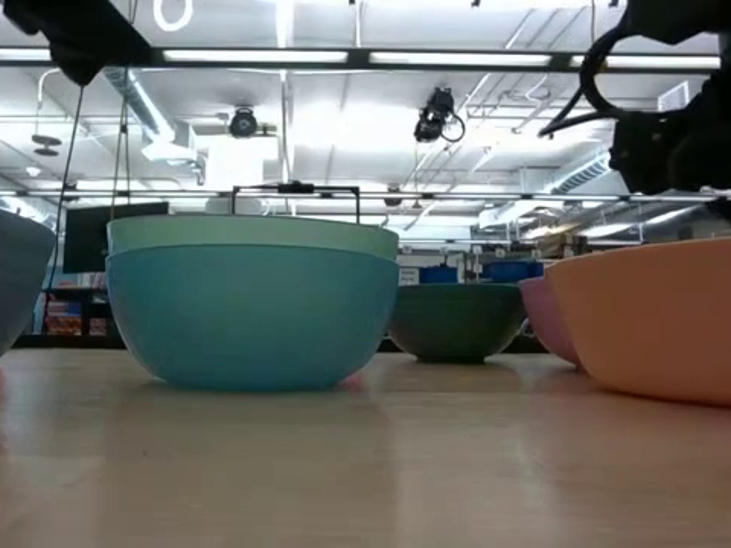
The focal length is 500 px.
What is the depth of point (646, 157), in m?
0.297
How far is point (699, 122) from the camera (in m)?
0.290
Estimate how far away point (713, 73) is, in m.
0.285
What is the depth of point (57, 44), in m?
0.361
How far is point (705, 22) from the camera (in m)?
0.248
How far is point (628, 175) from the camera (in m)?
0.322
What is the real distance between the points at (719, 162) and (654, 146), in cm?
6.9
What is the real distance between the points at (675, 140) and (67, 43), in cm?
40.7
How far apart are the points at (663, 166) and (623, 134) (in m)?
0.031
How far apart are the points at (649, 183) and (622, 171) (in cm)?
2.1
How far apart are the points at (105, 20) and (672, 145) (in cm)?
36.8
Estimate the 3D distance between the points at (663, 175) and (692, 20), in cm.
10.4
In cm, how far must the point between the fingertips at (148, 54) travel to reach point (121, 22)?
2.6
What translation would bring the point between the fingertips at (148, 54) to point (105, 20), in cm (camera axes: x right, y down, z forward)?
-2.4, -1.6, -1.6
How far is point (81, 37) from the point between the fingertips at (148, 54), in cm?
4.4
